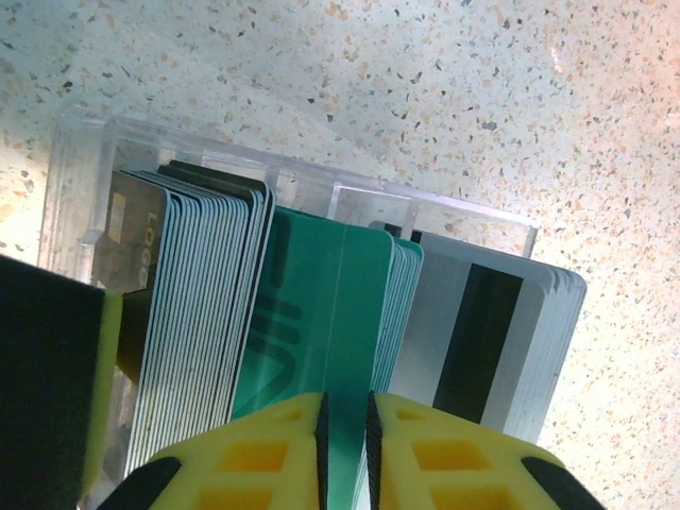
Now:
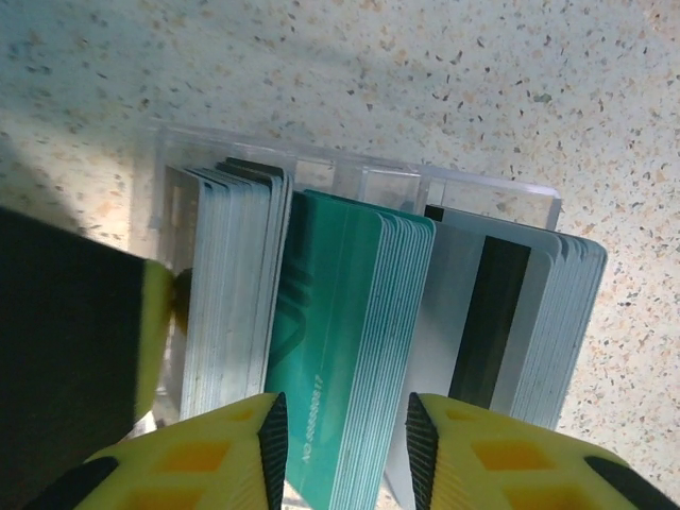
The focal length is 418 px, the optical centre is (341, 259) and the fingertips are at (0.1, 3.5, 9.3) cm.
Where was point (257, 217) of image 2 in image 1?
[233, 237]
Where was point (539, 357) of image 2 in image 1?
[527, 388]
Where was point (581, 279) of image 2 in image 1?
[566, 311]
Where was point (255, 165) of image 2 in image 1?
[218, 173]
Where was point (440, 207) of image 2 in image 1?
[418, 231]
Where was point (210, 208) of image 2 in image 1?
[177, 225]
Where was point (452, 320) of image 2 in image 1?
[432, 347]
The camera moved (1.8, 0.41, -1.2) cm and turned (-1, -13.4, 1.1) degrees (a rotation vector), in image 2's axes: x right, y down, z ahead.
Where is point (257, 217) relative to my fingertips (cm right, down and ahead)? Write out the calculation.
Match in image 1: (233, 237)
Lens distortion: small
With the camera's turn undone = (233, 237) rotated by (1, 13.4, -1.1) degrees = (333, 232)
Disparity in x = 333 − 257 = 76 px
Pixels from centre = 333 − 341 = -8 px
Depth = (focal length × move right − pixels from centre × move ahead) ÷ disparity = (418 × 1.8 − (-8) × (-1.2)) ÷ 76 = (752.4 − 9.6) ÷ 76 = 742.8 ÷ 76 = 9.8 cm
Right of the camera = (x − centre x) × depth ÷ focal length = (257 − 341) × 9.8 ÷ 418 = -2.0 cm
Down from the camera = (y − centre y) × depth ÷ focal length = (217 − 259) × 9.8 ÷ 418 = -1.0 cm
From the fingertips = (right, down, depth) − fingertips = (-2.0, -1.0, 9.8) − (0.1, 3.5, 9.3) = (-2.1, -4.5, 0.5) cm
Would closing now pinch that exact spot? no
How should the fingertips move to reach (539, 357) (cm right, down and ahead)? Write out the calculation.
Match in image 1: (527, 388)
Lens distortion: small
With the camera's turn undone = (527, 388) rotated by (1, 13.4, -1.1) degrees = (662, 394)
Disparity in x = 662 − 539 = 123 px
Pixels from centre = 662 − 341 = 321 px
Depth = (focal length × move right − pixels from centre × move ahead) ÷ disparity = (418 × 1.8 − 321 × (-1.2)) ÷ 123 = (752.4 − (-385.2)) ÷ 123 = 1137.6 ÷ 123 = 9.2 cm
Right of the camera = (x − centre x) × depth ÷ focal length = (539 − 341) × 9.2 ÷ 418 = 4.4 cm
Down from the camera = (y − centre y) × depth ÷ focal length = (357 − 259) × 9.2 ÷ 418 = 2.2 cm
From the fingertips = (right, down, depth) − fingertips = (4.4, 2.2, 9.2) − (0.1, 3.5, 9.3) = (4.3, -1.3, -0.1) cm
Would closing now pinch that exact spot? maybe
